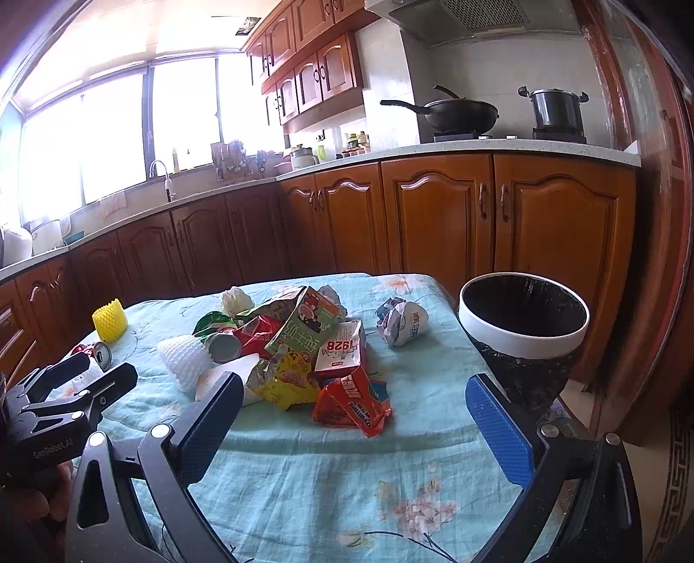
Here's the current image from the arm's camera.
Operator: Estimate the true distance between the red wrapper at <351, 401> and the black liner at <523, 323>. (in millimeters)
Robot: Approximately 368 mm.
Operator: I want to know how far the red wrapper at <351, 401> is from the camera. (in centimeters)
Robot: Its depth is about 19.6 cm.
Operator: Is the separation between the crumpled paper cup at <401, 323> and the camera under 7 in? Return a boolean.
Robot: False
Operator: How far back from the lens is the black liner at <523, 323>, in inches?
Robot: Its depth is about 15.9 in.
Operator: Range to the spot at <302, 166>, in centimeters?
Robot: Looks like 165.3 cm.
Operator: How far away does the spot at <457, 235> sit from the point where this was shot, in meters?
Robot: That's 0.833 m.
